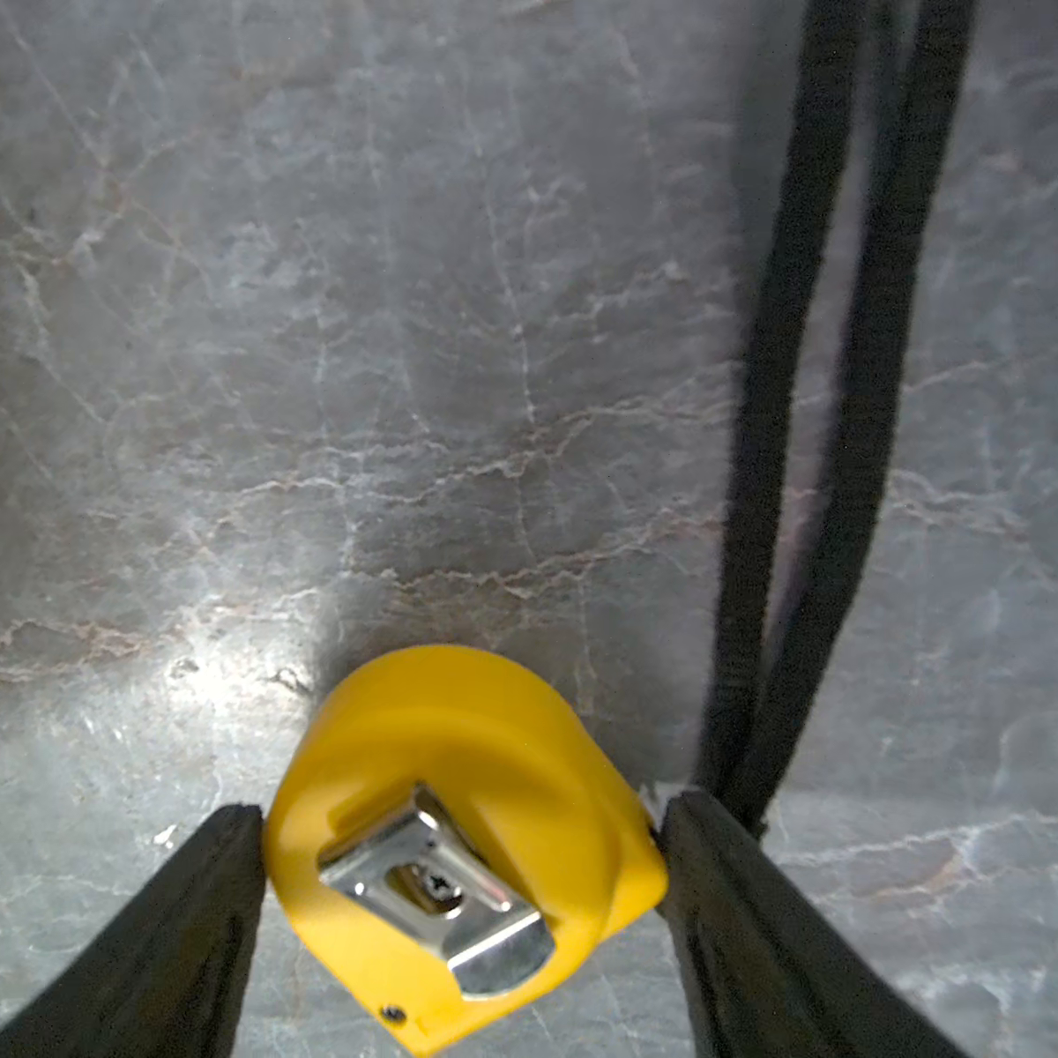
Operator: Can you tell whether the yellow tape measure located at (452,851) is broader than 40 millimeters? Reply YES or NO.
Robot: YES.
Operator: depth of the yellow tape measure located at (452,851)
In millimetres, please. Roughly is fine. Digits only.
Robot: 80
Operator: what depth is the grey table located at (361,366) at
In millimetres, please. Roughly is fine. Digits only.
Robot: 92
